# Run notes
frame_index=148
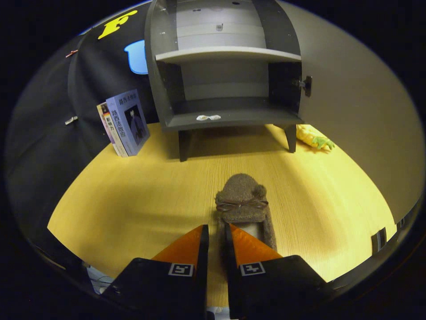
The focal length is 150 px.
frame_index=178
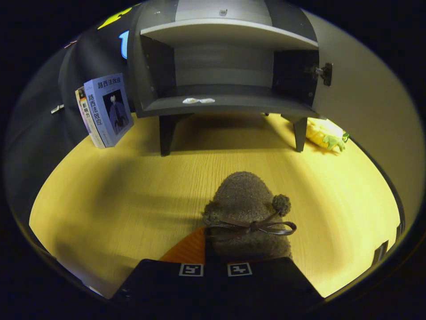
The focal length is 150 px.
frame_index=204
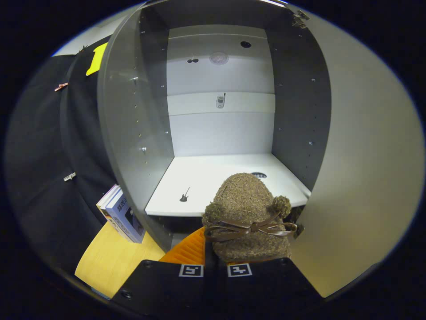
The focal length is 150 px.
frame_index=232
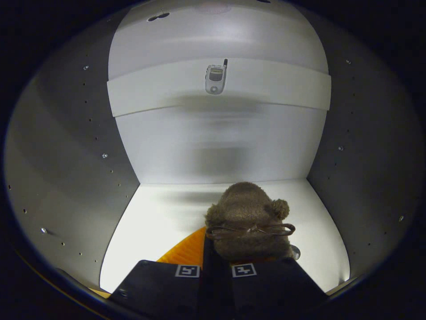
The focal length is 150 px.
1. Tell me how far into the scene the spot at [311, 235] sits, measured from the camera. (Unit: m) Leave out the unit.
0.138
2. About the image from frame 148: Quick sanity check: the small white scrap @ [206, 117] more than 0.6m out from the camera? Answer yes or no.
no
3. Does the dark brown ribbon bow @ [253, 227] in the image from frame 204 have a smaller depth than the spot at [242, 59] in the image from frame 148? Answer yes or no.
yes
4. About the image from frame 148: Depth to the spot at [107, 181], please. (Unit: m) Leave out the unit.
0.371
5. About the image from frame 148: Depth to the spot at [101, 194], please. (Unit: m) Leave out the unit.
0.325
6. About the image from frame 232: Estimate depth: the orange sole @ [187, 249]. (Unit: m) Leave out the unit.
0.093
